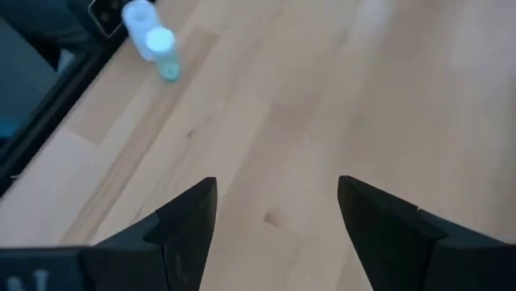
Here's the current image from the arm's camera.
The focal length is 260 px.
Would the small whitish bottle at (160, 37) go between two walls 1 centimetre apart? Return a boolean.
False
